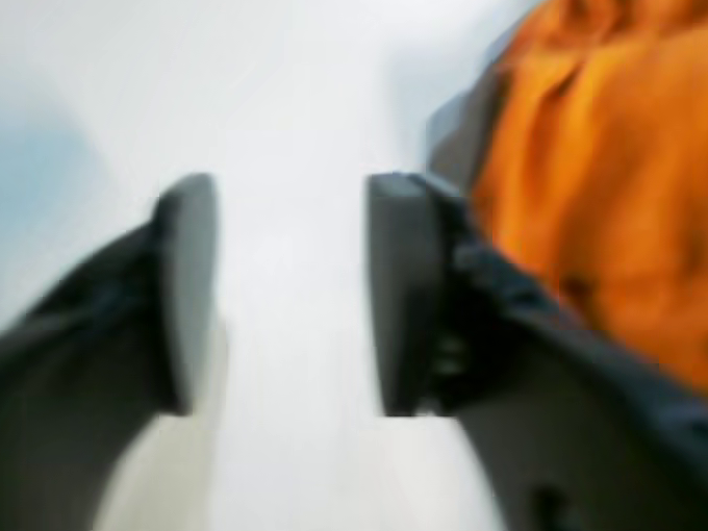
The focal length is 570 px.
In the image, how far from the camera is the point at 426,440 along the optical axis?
191mm

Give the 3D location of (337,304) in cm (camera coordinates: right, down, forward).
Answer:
(-0.6, 1.3, 18.6)

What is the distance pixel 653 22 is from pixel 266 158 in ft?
0.549

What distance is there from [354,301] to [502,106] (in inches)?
3.57

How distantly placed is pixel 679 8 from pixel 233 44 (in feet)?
0.599

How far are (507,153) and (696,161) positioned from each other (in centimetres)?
6.6

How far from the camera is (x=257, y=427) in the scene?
0.566ft

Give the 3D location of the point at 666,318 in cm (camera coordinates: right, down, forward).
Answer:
(11.0, 1.8, 21.1)

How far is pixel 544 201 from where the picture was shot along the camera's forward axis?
20.9 cm

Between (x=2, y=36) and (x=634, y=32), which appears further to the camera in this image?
(x=634, y=32)

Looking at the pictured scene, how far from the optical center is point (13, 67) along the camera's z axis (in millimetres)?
161

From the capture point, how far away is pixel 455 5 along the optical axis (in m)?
0.219

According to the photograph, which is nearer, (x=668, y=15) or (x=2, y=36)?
(x=2, y=36)

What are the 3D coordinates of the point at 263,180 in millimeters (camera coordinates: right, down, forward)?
(-30, -28, 184)

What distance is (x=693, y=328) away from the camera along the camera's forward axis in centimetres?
21.0

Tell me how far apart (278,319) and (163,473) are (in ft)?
0.184

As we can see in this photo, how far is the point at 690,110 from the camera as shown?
0.206 m

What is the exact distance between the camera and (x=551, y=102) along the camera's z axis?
0.686 feet

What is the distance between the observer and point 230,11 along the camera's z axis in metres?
0.190

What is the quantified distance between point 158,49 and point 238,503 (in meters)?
0.146
